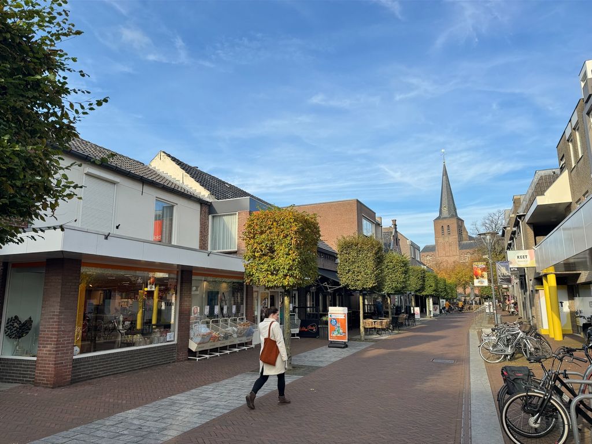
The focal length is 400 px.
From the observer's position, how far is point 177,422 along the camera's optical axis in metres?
6.29

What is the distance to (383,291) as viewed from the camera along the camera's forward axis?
2441 centimetres

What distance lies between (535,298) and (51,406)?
24119 mm

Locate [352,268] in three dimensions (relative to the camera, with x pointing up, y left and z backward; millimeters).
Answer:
(-2239, -2739, -19375)

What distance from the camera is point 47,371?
859cm

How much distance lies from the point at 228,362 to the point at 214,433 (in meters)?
6.65

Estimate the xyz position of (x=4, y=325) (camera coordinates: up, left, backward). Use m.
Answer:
(-2.47, 6.94, -9.60)

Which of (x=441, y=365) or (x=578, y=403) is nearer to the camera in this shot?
(x=578, y=403)

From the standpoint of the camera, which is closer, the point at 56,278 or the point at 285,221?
the point at 56,278

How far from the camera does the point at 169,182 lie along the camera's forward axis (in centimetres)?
1702

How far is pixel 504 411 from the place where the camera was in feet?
17.7

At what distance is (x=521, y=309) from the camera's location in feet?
114

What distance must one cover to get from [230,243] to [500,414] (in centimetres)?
1370

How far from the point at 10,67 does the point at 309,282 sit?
9266mm

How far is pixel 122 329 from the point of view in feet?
35.7

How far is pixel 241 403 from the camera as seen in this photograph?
7445 mm

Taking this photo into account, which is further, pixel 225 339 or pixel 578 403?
pixel 225 339

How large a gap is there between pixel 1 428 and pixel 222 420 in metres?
3.23

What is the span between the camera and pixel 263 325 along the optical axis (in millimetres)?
7305

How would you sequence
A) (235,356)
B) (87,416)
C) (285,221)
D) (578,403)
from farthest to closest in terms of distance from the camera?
(235,356)
(285,221)
(87,416)
(578,403)

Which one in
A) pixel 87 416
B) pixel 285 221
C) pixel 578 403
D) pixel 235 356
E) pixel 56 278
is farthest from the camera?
pixel 235 356

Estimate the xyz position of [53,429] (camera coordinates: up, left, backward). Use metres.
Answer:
(-3.07, 3.58, -5.95)

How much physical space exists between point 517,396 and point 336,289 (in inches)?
734
